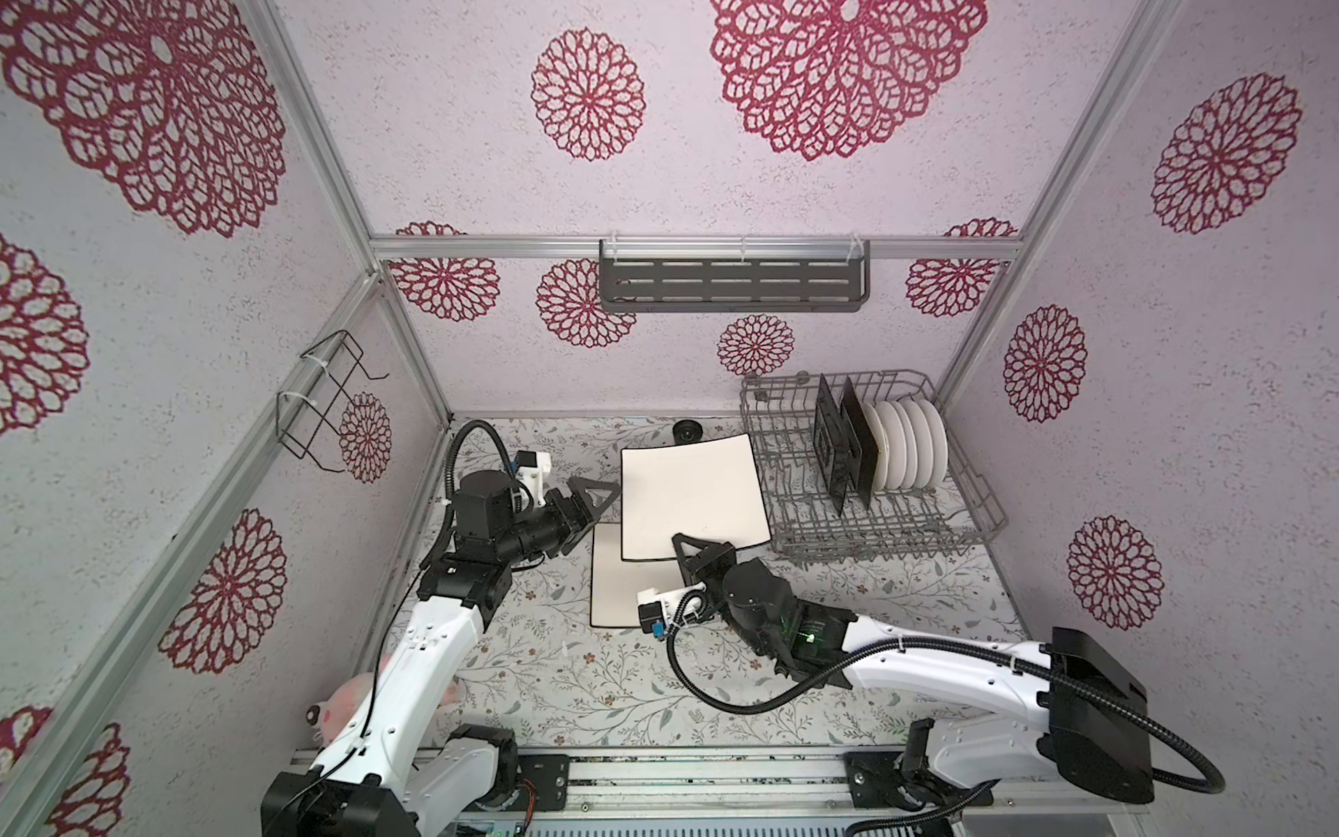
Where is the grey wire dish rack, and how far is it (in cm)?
(866, 466), 98.1 cm
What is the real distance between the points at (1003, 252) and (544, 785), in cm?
117.8
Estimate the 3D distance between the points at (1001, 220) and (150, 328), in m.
1.254
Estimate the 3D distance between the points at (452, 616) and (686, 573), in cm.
28.0
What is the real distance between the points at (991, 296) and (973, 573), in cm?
54.5
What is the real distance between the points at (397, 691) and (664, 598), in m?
0.309
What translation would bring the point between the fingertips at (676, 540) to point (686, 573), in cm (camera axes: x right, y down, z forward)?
1.1, 3.0, -8.8
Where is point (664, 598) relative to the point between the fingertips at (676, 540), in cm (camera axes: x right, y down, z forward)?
-1.7, 6.0, -9.7
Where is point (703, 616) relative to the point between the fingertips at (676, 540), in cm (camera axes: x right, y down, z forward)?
3.1, 7.9, -10.7
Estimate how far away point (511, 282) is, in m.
1.017
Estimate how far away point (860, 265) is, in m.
0.948
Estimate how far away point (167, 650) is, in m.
0.583
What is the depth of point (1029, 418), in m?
0.979
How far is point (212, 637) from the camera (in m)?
0.642
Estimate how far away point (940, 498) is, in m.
1.084
